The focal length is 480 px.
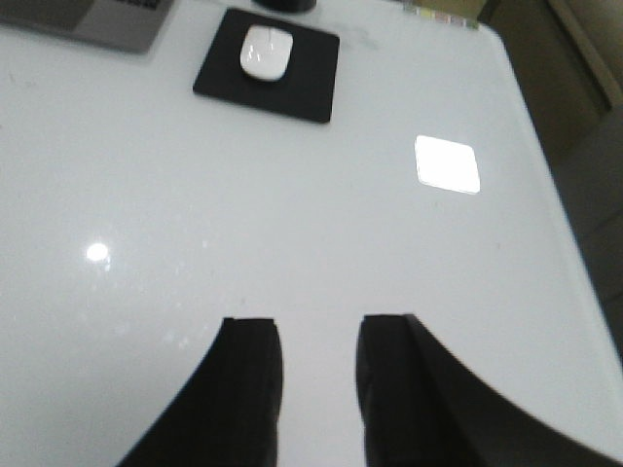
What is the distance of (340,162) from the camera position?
529 mm

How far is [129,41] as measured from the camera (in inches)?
21.97

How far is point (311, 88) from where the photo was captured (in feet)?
1.949

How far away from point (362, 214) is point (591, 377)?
255 mm

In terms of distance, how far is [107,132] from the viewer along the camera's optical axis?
0.479m

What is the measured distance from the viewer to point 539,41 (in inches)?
50.94

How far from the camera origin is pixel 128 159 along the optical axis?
18.31 inches

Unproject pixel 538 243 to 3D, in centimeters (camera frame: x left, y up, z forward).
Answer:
(-25.0, -2.3, 52.4)

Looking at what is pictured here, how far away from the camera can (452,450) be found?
0.072 metres

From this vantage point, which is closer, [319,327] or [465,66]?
[319,327]

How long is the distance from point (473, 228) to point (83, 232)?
15.06 inches

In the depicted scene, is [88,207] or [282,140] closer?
[88,207]

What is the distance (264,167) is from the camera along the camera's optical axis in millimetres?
499

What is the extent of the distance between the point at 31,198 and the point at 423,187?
387mm

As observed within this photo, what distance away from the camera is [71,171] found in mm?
442

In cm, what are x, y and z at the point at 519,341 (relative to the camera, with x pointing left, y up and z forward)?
(-19.3, -10.9, 44.3)

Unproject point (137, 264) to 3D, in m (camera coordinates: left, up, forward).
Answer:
(0.142, -0.035, 0.401)

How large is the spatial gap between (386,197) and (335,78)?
0.656 feet

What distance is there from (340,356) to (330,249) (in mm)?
105

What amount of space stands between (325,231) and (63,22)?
386 mm

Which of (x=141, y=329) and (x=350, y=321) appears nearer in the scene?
(x=141, y=329)

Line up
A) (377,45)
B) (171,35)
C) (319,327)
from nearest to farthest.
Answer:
(319,327) < (171,35) < (377,45)

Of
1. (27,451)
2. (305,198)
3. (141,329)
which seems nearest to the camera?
(27,451)
